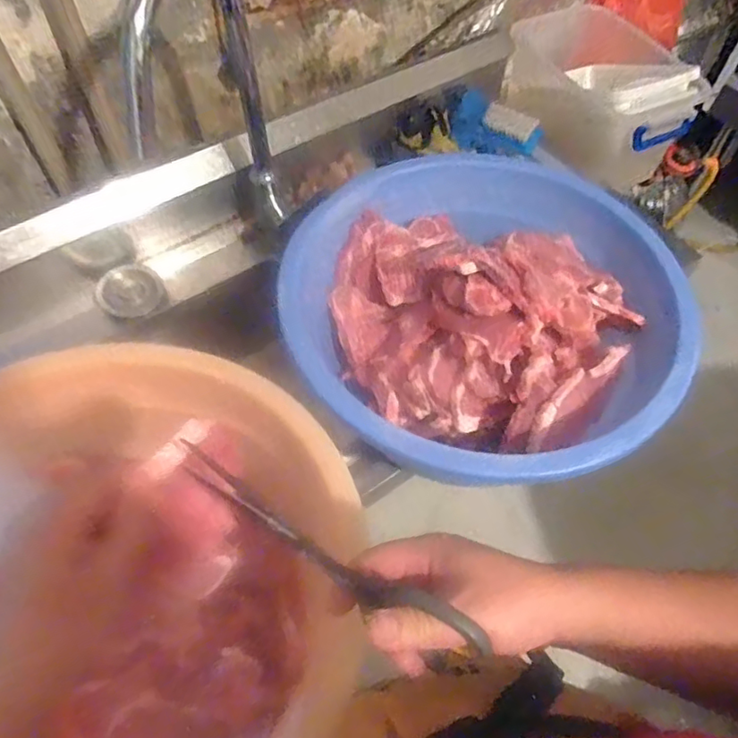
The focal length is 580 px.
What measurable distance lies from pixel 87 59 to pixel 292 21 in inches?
11.59

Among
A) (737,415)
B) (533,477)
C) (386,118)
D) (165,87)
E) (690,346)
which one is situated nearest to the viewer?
(533,477)

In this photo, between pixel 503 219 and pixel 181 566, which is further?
pixel 503 219

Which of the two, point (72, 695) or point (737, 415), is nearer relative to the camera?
point (72, 695)

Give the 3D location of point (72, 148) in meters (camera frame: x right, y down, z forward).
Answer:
(-0.380, -0.284, 0.780)

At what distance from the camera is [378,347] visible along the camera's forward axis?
685 mm

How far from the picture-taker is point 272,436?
531 millimetres

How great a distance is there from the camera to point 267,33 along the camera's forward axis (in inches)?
32.75

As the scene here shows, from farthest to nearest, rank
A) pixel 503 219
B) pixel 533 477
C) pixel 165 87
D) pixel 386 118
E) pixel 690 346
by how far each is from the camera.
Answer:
pixel 386 118 → pixel 165 87 → pixel 503 219 → pixel 690 346 → pixel 533 477

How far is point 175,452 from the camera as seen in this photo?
329 millimetres

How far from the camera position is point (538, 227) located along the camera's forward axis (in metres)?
0.717

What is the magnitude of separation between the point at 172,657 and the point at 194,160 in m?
0.612

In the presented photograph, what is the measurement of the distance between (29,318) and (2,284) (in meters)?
0.052

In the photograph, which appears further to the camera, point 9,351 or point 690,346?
point 9,351

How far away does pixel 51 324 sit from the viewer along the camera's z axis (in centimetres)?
77.9

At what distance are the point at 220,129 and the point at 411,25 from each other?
0.365 m

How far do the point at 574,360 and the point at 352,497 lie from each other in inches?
11.61

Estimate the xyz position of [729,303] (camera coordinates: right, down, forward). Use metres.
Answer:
(1.254, -0.225, 1.951)

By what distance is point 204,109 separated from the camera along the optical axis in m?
0.852

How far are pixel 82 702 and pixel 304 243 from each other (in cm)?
47.1

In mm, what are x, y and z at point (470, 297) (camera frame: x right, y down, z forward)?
(104, -72, 583)

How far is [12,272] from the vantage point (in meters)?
0.730

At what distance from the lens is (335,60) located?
934mm
